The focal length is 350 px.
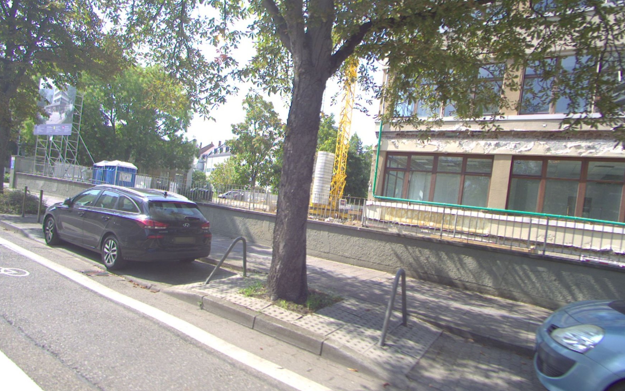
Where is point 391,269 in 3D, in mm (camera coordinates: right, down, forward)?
(1934, 1735, 8551)

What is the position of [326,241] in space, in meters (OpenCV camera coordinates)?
(0.37, 1.21, 9.59)

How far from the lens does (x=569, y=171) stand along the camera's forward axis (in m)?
16.5

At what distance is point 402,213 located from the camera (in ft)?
58.5

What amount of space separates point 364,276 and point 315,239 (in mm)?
2237

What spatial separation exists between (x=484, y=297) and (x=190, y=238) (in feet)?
20.0

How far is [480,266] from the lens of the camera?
750 cm

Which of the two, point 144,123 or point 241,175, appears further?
point 241,175

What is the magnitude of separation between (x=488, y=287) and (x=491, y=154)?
34.0 ft

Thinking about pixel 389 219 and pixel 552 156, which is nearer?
pixel 552 156

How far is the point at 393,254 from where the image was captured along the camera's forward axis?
28.1 feet

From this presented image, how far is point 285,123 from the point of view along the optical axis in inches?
207

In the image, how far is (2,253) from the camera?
21.4 ft

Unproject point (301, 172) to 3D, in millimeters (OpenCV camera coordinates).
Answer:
(-154, -306, 5031)

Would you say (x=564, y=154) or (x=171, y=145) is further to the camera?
(x=171, y=145)

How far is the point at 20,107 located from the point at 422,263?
14.9 metres

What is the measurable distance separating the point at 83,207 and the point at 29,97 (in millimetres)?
9977

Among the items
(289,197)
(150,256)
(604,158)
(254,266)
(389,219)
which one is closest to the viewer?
(289,197)

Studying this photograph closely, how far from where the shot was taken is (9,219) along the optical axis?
393 inches

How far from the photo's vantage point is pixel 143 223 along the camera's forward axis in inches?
242

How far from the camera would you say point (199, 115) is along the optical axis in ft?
26.9

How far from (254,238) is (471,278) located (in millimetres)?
6294

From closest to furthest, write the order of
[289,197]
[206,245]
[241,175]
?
[289,197] → [206,245] → [241,175]
